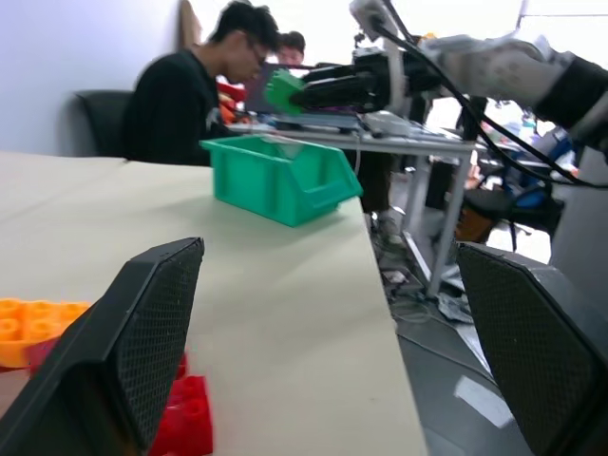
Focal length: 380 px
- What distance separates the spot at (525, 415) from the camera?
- 71 mm
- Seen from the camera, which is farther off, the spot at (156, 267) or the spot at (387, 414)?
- the spot at (387, 414)
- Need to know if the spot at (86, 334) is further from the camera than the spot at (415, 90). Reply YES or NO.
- NO
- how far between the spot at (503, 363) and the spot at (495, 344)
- 5 mm
